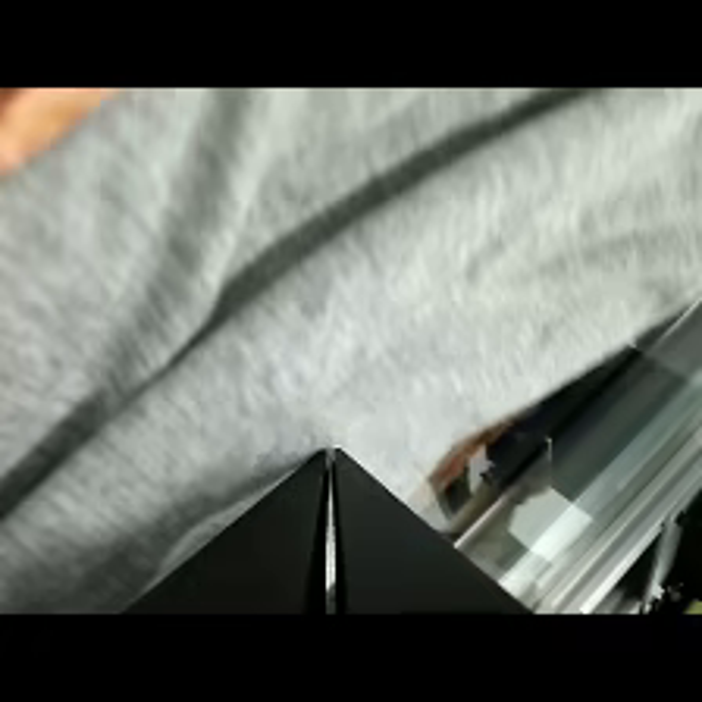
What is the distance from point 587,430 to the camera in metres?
0.38

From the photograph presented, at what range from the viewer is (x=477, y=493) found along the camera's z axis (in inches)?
13.46

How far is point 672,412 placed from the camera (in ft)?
1.36

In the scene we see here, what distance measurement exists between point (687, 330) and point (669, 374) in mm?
25

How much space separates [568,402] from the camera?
0.36 m

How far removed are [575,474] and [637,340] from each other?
0.07 metres

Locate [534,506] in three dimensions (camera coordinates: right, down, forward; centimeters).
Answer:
(10.0, 6.9, 36.4)

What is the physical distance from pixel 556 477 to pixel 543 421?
36 mm

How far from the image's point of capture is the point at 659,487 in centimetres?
46.3

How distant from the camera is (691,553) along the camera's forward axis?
1.716 feet

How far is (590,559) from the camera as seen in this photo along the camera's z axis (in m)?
0.44

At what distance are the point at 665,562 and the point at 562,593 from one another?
0.441 ft

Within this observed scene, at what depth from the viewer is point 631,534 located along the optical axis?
451 millimetres

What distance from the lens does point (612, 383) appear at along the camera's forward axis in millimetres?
378

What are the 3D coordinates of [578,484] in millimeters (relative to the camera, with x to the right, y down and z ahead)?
(126, 61, 377)

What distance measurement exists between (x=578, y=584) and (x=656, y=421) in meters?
0.11

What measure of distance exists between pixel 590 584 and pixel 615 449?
99 mm

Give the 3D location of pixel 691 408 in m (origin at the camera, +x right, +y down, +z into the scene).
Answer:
(0.211, 0.027, 0.437)
